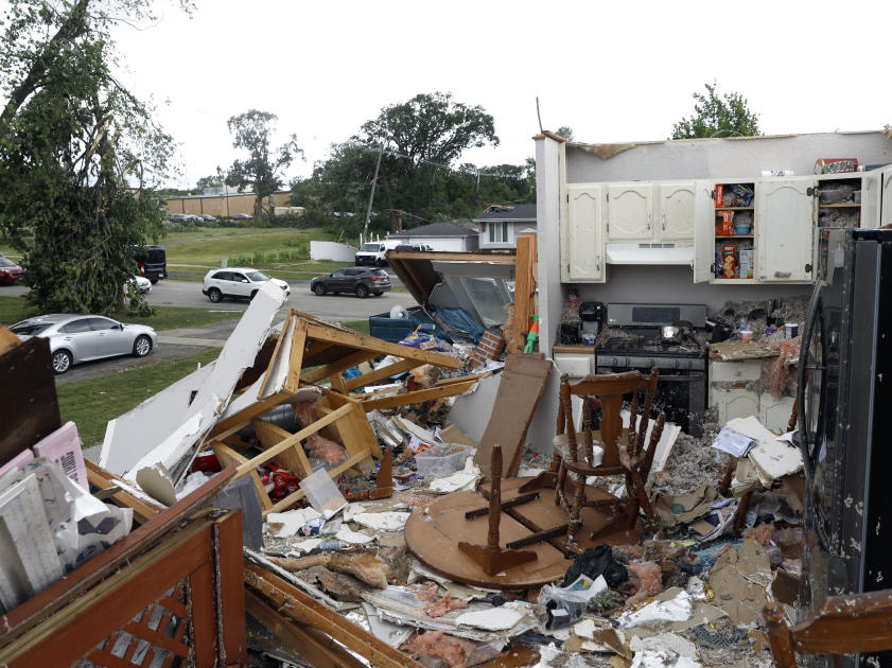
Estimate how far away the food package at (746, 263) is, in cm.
812.5
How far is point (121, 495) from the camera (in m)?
2.680
